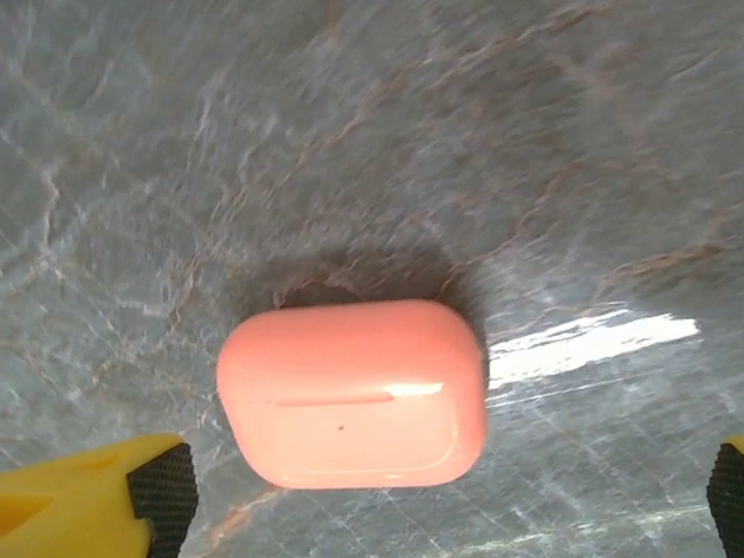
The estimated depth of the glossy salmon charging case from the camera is 11 centimetres.
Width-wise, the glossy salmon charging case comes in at 6 centimetres.
